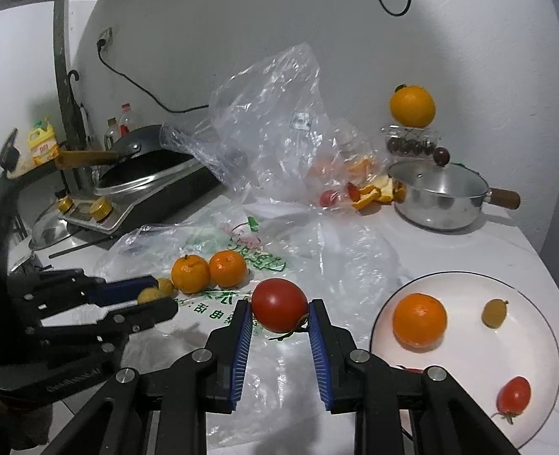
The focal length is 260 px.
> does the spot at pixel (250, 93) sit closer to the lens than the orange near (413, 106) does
yes
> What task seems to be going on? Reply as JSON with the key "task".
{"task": "picking up and moving fruit"}
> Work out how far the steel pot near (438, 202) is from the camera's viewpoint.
about 298 millimeters
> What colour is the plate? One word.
White
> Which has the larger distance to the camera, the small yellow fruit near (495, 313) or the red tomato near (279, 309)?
the small yellow fruit
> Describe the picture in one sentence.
A black gripper holds a round red fruit over a plastic-covered table, with more fruit, a plate, a metal pot and a stove around it.
